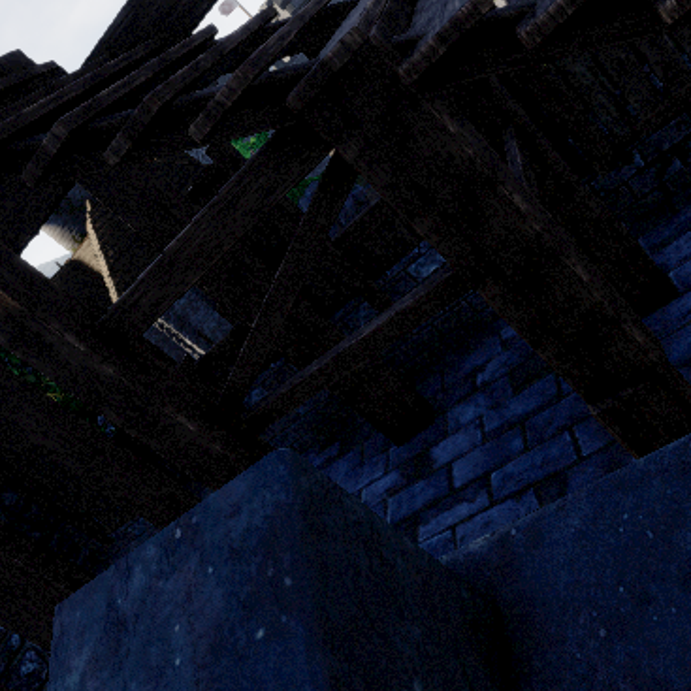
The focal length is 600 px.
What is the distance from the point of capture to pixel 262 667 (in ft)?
4.85

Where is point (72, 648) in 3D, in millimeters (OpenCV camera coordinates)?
(-963, 1062, 2122)

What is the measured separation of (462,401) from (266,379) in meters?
1.98

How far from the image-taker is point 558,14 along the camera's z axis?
5.75ft

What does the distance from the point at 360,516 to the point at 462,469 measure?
2732 millimetres

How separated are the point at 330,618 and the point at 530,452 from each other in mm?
2781

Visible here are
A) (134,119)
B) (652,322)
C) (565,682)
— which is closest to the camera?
(565,682)

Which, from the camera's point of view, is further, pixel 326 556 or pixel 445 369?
pixel 445 369

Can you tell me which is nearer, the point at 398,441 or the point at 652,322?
the point at 652,322

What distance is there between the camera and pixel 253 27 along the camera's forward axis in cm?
307

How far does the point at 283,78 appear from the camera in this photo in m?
2.11

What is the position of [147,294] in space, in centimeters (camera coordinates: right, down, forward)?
(-96, -25, 286)

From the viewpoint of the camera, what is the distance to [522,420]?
14.0ft

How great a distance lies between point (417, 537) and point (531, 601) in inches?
92.6

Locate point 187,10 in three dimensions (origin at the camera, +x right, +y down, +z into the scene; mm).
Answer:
(-1026, -2162, 3788)

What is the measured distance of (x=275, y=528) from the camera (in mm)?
1614

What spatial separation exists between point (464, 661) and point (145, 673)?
3.04 ft

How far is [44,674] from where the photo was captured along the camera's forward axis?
22.1 feet

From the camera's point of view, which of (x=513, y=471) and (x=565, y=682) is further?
(x=513, y=471)

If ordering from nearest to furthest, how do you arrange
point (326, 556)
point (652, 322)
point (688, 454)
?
point (326, 556) < point (688, 454) < point (652, 322)

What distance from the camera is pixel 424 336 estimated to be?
214 inches

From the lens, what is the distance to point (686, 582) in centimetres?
169

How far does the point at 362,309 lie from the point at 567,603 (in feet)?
11.9
